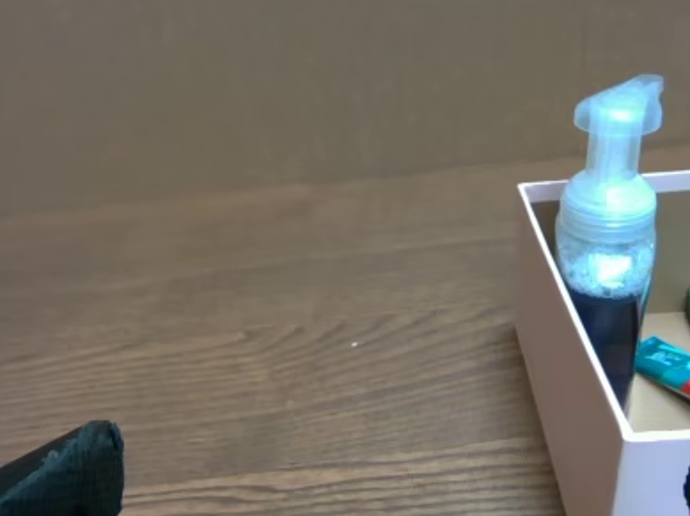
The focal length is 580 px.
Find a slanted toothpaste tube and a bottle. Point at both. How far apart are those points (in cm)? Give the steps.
Slanted toothpaste tube: at (669, 367), depth ≈ 31.8 cm
Bottle: at (607, 213), depth ≈ 25.2 cm
Gap in the image plane ≈ 10.0 cm
Depth gap = 31.8 − 25.2 = 6.6 cm
Distance = √(gap in the image plane² + depth gap²) = √(10.0² + 6.6²) = 12.0 cm
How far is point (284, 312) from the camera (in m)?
0.416
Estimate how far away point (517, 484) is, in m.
0.278
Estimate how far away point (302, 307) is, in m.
0.421
